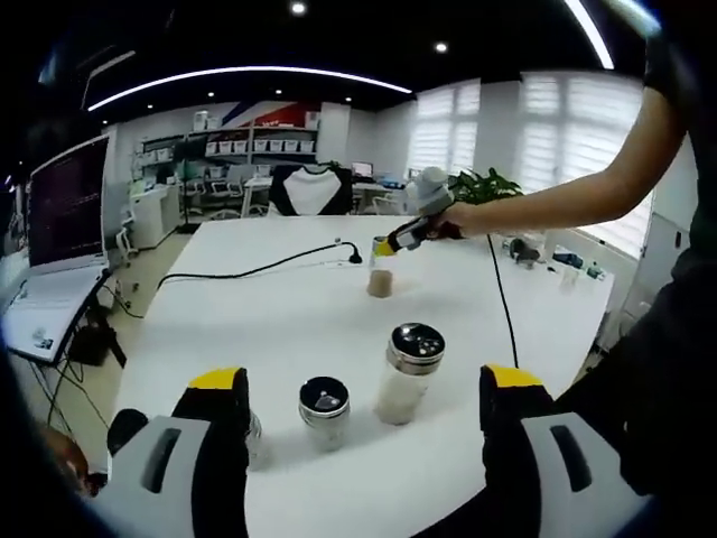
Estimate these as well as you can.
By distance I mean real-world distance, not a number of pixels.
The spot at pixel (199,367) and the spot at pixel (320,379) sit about 8 inches from each other.
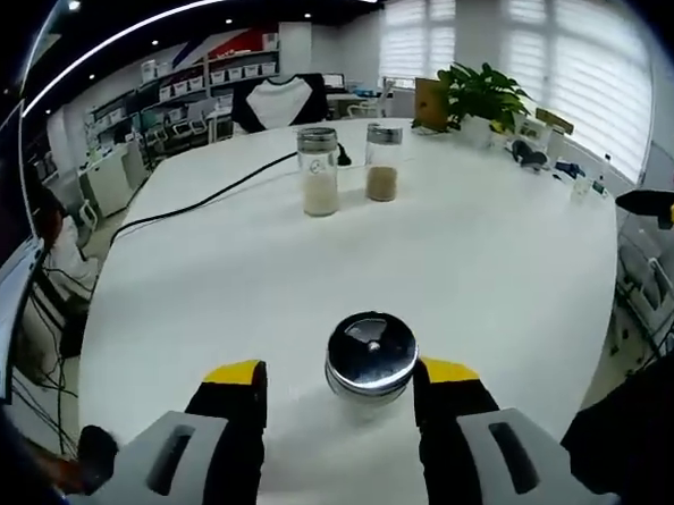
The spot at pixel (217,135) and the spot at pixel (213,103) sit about 24 inches from each other.
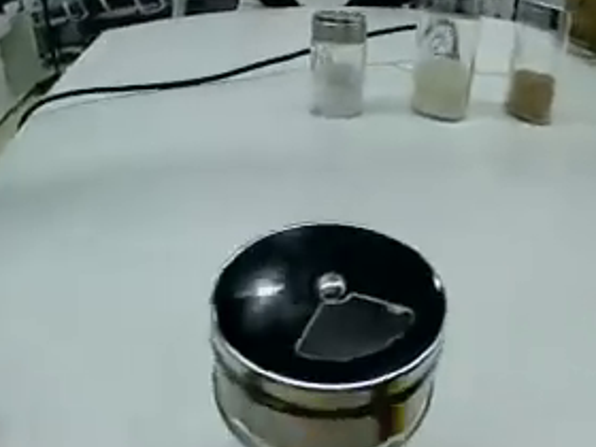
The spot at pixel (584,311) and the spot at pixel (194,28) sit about 32 inches from each other.
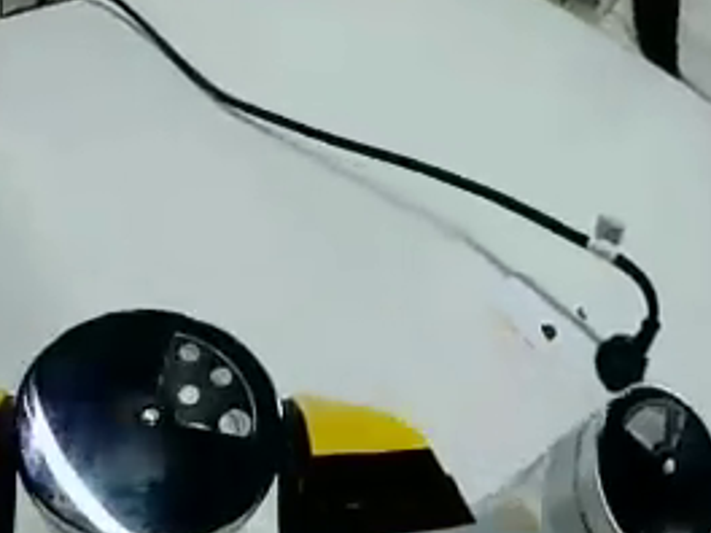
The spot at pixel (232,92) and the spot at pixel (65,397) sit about 13 inches from each other.
